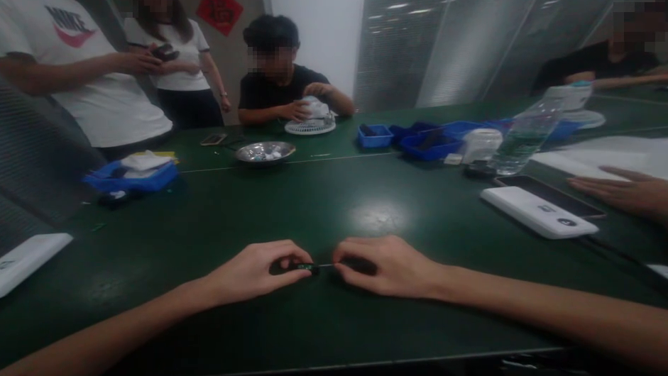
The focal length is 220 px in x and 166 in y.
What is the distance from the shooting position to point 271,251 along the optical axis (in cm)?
28.0

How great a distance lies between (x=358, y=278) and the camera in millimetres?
278

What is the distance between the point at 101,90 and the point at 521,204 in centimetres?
130.4

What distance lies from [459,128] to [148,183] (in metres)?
1.002

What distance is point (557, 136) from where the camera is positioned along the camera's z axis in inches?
32.11

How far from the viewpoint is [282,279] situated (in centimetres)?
27.3

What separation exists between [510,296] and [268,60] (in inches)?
52.49

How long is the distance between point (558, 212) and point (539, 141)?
0.245 m

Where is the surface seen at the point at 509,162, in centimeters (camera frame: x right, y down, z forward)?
(40.6, -7.6, 61.2)

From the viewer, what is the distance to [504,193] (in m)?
0.502

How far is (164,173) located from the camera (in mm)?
570

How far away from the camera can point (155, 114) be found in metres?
0.893

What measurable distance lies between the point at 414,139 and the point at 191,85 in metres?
1.632

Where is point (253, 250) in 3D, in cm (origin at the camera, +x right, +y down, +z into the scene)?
(-10.6, 11.1, 27.3)

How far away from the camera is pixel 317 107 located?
0.910 metres

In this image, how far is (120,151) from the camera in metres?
0.849

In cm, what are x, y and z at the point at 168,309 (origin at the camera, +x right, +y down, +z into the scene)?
(-18.1, 17.8, 20.5)

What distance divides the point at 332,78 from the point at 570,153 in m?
3.476
